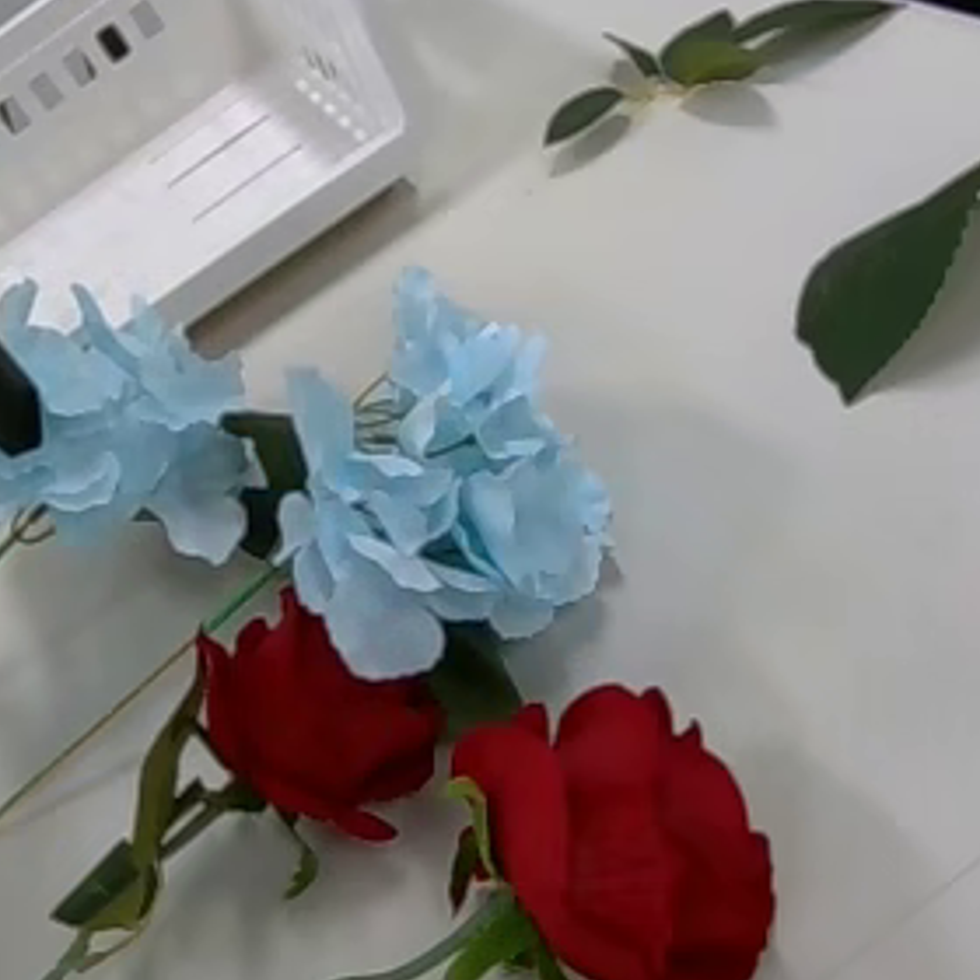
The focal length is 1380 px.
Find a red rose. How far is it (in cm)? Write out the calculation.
Position in the image: (635, 855)
Endpoints: (528, 916), (732, 780)
Size in pixels = √((732 - 528)² + (916 - 780)²) = 245 px
Actual size ≈ 6.0 cm
Distance = focal length · actual size / size in pixels = 1380 · 6.0 / 245 = 33.8 cm
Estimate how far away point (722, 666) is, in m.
0.420
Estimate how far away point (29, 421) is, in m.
0.367
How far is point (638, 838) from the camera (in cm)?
32.5
